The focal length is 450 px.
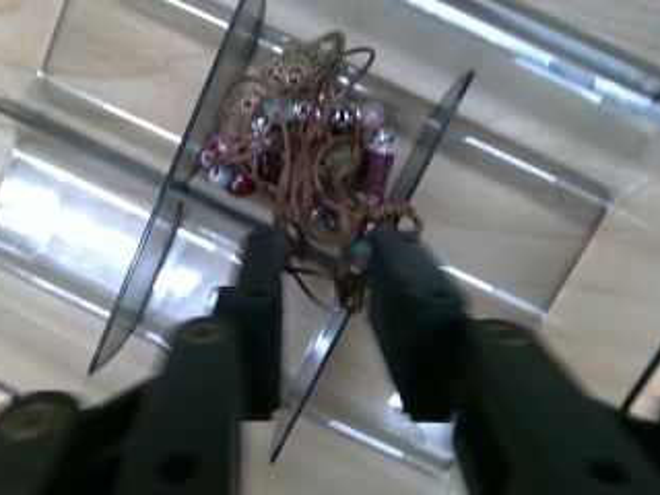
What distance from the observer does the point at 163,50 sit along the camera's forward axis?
134 mm

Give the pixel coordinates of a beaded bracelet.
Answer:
(310, 145)

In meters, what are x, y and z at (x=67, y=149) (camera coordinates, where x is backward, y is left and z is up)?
(-0.139, 0.086, 0.032)

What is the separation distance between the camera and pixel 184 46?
134 millimetres

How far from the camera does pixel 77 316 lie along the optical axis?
0.149 meters

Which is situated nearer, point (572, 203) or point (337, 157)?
point (337, 157)

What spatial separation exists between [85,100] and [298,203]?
3.29 inches

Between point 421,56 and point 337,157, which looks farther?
point 421,56

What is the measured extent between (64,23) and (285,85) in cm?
8.0

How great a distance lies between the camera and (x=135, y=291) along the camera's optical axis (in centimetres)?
14.5

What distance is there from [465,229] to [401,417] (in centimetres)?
6.6

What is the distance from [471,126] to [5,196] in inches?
6.01

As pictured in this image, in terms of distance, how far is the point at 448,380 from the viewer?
0.079m

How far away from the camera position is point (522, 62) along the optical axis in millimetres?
133

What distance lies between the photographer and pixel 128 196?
14.1 cm

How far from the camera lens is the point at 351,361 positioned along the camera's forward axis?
0.151 m

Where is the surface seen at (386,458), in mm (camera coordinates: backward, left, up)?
(-156, -19, -73)
